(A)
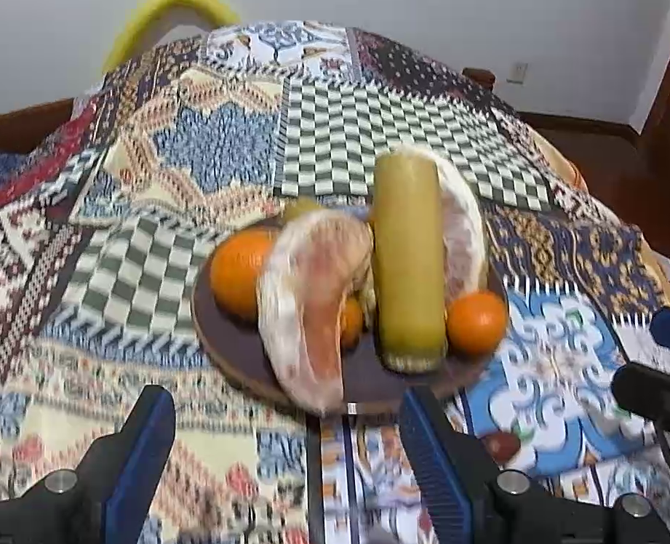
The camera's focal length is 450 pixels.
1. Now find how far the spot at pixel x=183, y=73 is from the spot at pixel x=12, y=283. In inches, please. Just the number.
11.8
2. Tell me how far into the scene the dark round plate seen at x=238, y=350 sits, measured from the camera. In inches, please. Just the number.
9.2
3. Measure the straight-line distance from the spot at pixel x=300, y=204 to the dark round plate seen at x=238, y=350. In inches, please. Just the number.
4.8
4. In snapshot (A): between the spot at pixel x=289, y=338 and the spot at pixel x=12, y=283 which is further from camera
spot at pixel x=12, y=283
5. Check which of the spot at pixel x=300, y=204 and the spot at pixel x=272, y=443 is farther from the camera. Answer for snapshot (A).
spot at pixel x=300, y=204
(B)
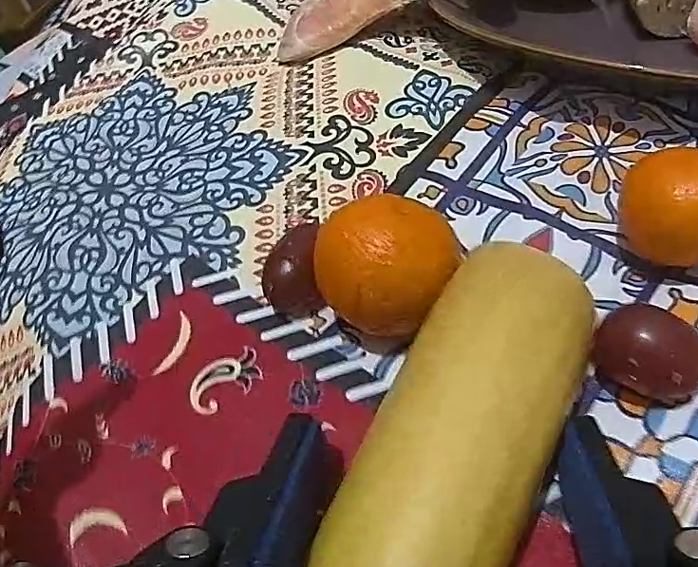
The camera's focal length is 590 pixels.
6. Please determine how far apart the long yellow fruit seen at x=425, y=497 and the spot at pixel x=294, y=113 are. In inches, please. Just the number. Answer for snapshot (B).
6.1
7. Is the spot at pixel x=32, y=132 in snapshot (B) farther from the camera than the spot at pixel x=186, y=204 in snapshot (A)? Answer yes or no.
No
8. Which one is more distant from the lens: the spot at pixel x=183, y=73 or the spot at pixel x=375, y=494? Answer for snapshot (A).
spot at pixel x=183, y=73
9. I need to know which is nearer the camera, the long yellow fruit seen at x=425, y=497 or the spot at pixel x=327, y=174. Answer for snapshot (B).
long yellow fruit seen at x=425, y=497
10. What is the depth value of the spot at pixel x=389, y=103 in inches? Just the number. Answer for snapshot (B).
8.1
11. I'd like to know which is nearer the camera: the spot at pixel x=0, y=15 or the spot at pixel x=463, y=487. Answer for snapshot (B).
spot at pixel x=463, y=487
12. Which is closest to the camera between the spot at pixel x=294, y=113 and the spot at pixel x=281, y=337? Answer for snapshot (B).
spot at pixel x=281, y=337
